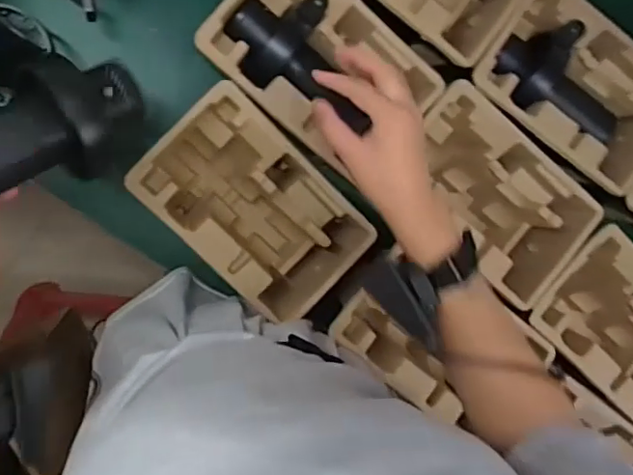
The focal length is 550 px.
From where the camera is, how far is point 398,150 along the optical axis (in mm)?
438

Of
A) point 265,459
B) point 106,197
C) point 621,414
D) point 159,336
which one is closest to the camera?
point 265,459

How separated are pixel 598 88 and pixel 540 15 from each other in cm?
11.5

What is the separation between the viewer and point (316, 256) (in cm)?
62.2

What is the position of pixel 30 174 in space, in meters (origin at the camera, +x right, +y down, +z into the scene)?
(-0.205, -0.046, 0.372)

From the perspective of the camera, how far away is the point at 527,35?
24.96 inches

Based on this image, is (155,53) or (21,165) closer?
(21,165)

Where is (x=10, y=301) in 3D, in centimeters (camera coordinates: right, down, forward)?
(-73.0, 14.9, 125.0)

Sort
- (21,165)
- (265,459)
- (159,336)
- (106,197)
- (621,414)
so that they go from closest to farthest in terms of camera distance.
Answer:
(265,459) → (21,165) → (159,336) → (106,197) → (621,414)

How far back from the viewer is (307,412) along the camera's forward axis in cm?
30.3

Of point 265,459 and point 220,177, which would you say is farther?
point 220,177

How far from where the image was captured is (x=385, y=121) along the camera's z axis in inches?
17.04

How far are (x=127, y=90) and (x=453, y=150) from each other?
1.212ft

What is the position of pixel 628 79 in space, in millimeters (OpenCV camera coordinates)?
(346, -180, 641)

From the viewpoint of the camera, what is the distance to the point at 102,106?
0.396 metres

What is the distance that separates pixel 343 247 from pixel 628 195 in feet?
1.088

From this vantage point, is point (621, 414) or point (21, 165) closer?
point (21, 165)

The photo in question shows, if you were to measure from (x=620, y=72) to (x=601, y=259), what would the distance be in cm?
21.2

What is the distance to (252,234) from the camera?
65.0cm

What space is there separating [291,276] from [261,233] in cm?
6.3

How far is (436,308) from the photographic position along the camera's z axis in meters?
0.447

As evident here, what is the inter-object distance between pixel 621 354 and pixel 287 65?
56.5 centimetres

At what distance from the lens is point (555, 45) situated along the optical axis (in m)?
0.615
